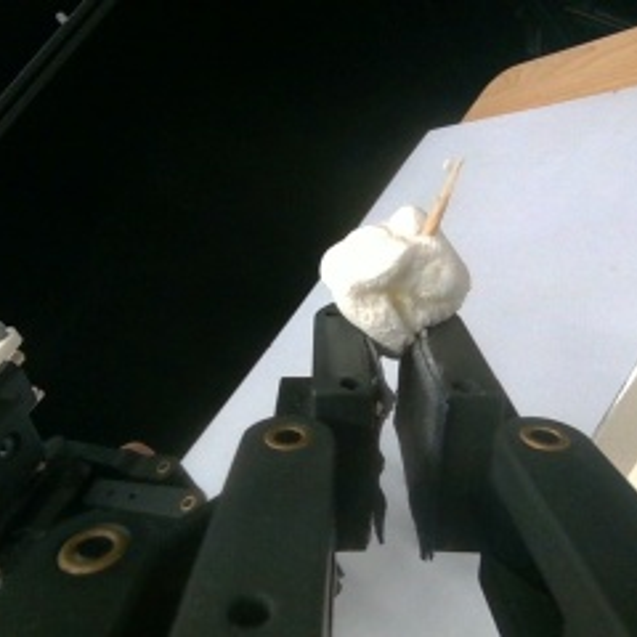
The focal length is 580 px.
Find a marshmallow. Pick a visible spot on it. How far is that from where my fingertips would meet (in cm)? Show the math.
Where the fingertips would meet: pixel (371, 351), depth ≈ 11.2 cm
Marshmallow: pixel (394, 274), depth ≈ 9.6 cm
Ahead = object depth - fingertip depth = 9.6 - 11.2 = -1.6 cm
Right of the fingertips ≈ 0.3 cm
Down from the fingertips ≈ -1.4 cm
Total distance = √(ahead² + right² + down²) = √((-1.6)² + 0.3² + (-1.4)²) = 2.1 cm
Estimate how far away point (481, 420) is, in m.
0.08
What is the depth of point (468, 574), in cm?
23.2
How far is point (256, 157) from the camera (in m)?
1.08
